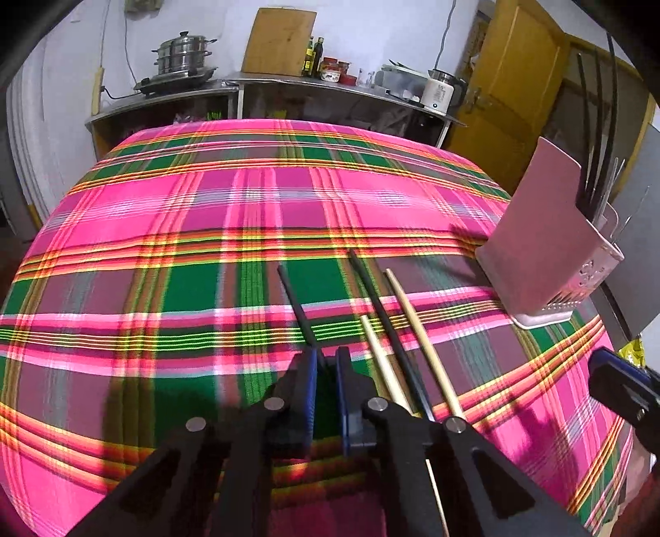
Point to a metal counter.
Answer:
(290, 78)

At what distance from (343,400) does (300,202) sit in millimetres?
175

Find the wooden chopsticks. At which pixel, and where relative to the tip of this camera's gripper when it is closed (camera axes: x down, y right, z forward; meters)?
(417,326), offset (-0.011, 0.056, 0.019)

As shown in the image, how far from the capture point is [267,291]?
0.149 meters

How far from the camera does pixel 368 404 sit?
0.253 feet

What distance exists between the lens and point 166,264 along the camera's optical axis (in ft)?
0.478

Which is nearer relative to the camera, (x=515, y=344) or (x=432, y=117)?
(x=515, y=344)

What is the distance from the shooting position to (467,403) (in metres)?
0.125

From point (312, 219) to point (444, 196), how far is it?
0.195 meters

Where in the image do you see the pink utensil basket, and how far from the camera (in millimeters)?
(540, 244), 147 millimeters

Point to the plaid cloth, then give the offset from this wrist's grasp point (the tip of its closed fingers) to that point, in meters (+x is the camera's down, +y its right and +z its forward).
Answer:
(206, 231), offset (-0.077, -0.089, 0.039)

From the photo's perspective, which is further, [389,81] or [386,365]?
[389,81]

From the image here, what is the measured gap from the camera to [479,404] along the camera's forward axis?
12.5cm

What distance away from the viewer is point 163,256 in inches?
5.88

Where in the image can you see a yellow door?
(507, 95)

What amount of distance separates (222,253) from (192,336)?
6.4 cm

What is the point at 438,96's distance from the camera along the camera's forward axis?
87.1 centimetres

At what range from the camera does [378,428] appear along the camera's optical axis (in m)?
0.070

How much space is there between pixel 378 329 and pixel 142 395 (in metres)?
0.138

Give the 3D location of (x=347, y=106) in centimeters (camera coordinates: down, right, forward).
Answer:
(-103.2, 11.4, 116.7)

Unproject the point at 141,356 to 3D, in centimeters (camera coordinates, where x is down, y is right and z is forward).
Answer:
(3.6, -10.0, 10.6)

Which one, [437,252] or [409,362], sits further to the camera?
[437,252]
